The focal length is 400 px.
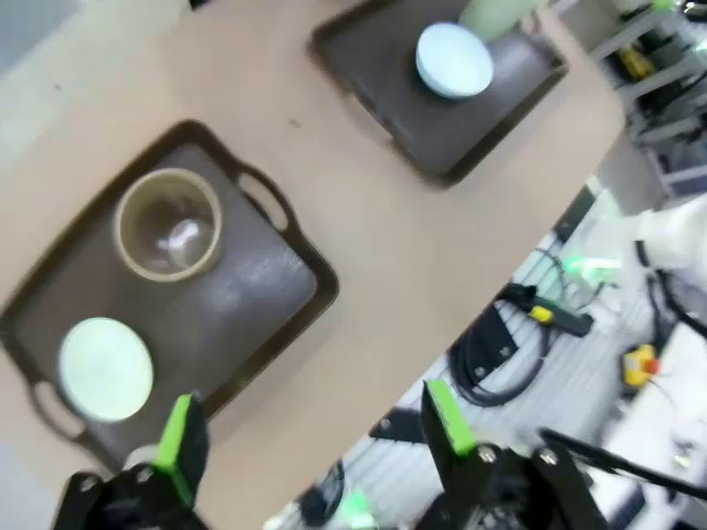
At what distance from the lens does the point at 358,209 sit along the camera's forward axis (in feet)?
1.656

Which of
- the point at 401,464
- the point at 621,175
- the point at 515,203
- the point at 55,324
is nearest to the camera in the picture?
the point at 55,324

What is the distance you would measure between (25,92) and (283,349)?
5.439 feet

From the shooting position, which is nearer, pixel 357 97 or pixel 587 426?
pixel 357 97

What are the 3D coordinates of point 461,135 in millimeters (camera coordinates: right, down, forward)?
(166, -198, 536)

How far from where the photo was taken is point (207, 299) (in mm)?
458

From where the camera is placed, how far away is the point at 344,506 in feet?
2.021

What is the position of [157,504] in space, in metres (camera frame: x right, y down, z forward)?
(-0.046, 0.056, 0.079)

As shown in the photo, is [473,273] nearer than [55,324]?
No

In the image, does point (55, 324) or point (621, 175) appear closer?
point (55, 324)

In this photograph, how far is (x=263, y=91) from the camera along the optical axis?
482 millimetres

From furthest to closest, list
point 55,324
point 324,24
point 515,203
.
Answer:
point 515,203 → point 324,24 → point 55,324

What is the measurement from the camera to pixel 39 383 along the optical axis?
1.305ft

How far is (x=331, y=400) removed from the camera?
1.611 feet

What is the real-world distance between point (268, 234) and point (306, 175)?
89mm

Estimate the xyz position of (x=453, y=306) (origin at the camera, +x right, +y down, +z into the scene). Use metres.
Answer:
(0.147, 0.045, 0.530)

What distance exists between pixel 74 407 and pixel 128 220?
296mm

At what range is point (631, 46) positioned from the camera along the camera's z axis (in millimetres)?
1551

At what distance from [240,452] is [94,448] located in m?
0.195

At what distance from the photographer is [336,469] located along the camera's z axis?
0.620m

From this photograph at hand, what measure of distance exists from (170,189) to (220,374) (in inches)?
9.31

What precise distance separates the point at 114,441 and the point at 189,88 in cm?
46.8

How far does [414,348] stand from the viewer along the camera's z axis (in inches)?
20.31
